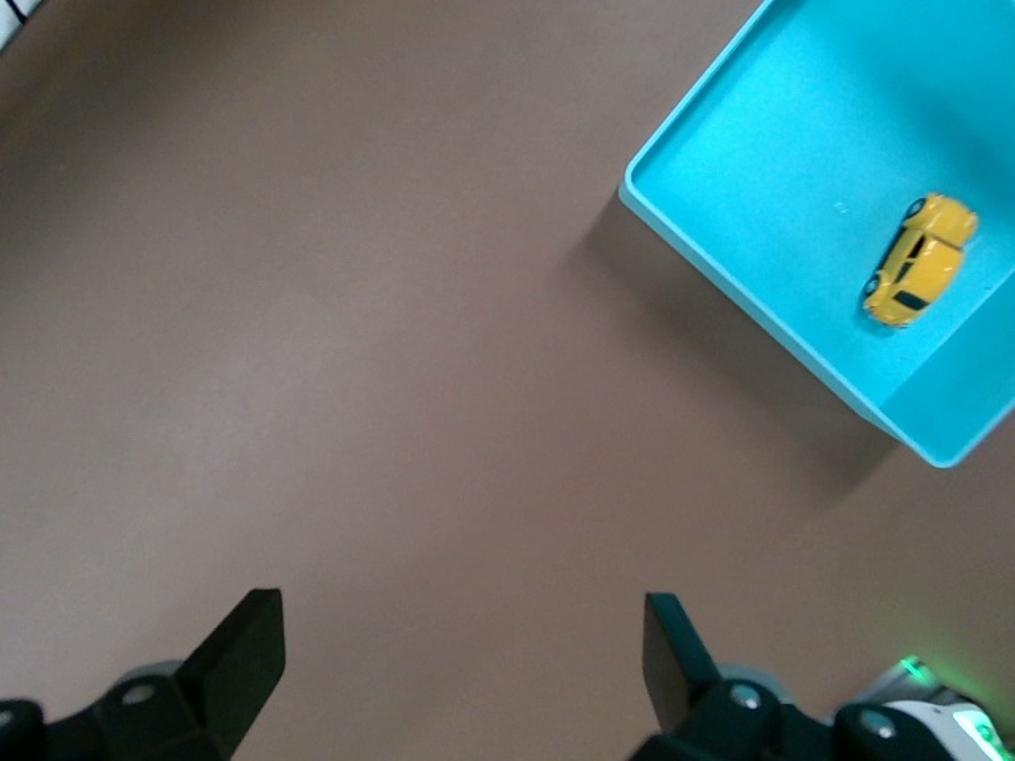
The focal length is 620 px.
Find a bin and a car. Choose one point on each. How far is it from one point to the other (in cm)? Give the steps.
Bin: at (744, 238), depth ≈ 50.8 cm
Car: at (919, 260), depth ≈ 47.7 cm
Gap across the image ≈ 12.8 cm
Depth gap = 50.8 − 47.7 = 3.1 cm
Total distance = √(gap across the image² + depth gap²) = √(12.8² + 3.1²) = 13.2 cm
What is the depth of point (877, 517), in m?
0.557
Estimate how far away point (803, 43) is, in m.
0.475
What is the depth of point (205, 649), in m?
0.121
